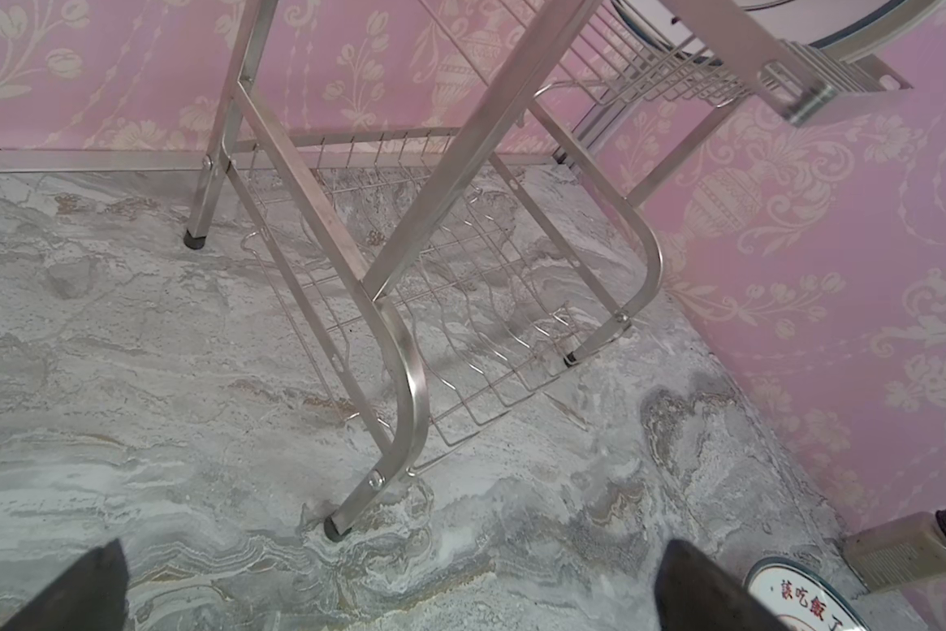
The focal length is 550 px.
<question>what's the forward distance to the dish rack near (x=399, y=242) from the fingertips along the approach axis
Roughly is fine. Reply in plain English.</question>
<answer>Approx. 0.17 m.</answer>
